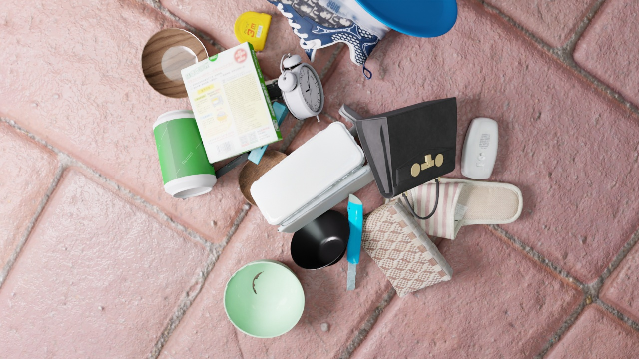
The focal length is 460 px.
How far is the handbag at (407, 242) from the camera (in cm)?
85.6
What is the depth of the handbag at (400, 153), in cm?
78.3
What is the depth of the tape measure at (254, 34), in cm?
80.3
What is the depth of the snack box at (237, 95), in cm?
76.7
